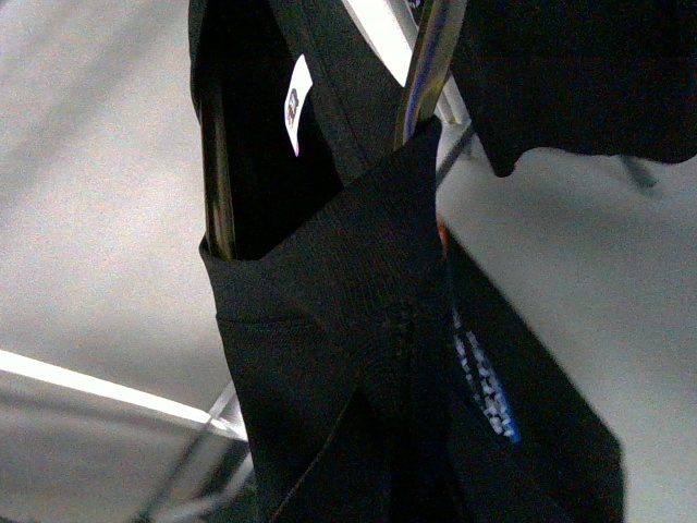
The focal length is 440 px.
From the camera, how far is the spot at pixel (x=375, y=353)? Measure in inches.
3 in
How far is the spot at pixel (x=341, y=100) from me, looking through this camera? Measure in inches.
4 in
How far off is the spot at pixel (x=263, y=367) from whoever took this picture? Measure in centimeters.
12 cm
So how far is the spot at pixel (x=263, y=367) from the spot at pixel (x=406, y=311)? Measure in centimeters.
7 cm
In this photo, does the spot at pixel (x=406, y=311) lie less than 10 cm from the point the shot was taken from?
yep
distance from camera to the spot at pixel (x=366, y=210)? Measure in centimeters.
7 cm
